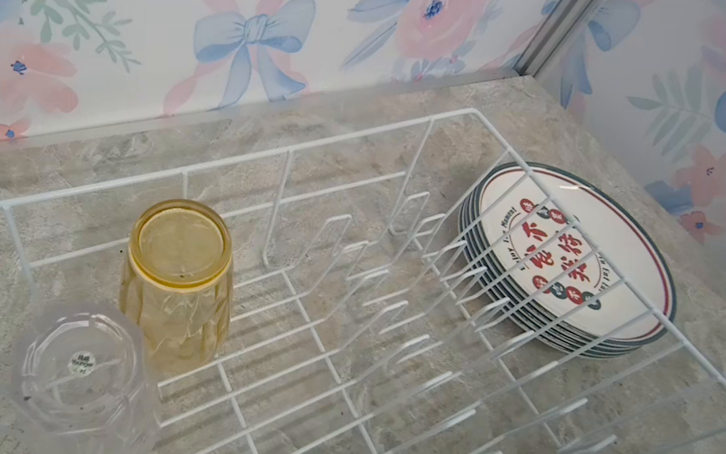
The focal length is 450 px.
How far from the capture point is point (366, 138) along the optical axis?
0.567 m

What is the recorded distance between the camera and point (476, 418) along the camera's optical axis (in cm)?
40.6

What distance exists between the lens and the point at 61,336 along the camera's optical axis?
7.82 inches

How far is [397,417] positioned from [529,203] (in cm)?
28.1

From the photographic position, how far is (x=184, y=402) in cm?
30.8

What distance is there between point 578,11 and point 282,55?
0.472m

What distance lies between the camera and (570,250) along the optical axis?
533 mm

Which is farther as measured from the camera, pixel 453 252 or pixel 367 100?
pixel 367 100

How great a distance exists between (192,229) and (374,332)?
20.5cm

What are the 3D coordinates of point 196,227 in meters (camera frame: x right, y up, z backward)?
(-0.104, 0.000, -0.266)

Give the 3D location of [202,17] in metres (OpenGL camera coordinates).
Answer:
(-0.160, 0.195, -0.434)

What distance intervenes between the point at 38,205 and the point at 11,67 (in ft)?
0.392

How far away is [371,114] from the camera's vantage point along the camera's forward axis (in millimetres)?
597

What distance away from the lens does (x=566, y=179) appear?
575mm

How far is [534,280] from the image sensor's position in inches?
19.09

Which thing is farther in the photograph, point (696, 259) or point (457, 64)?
point (457, 64)

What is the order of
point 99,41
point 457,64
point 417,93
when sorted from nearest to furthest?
point 99,41 → point 417,93 → point 457,64

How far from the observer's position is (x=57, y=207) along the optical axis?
0.349m

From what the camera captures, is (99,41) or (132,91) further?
(132,91)

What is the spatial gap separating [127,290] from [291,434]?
16.1cm

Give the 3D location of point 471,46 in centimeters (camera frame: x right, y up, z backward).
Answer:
(14.7, 24.5, -74.2)

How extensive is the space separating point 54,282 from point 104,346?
0.511ft

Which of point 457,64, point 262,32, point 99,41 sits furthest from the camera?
point 457,64
